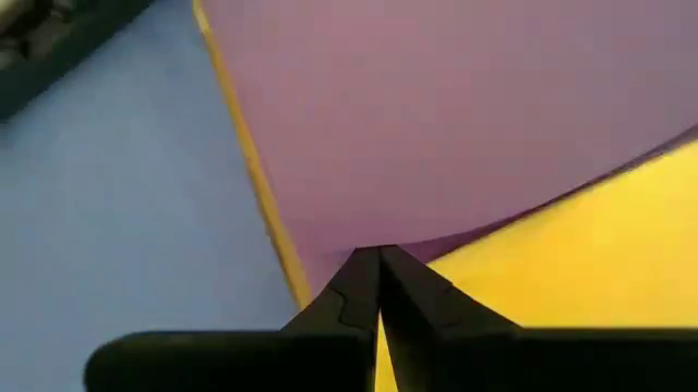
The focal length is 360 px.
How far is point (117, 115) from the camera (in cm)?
21.7
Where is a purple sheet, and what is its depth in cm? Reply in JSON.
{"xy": [440, 109], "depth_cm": 14.5}
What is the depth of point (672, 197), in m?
0.112
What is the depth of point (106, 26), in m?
0.235
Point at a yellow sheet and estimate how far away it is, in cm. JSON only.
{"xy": [590, 272], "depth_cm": 11.4}
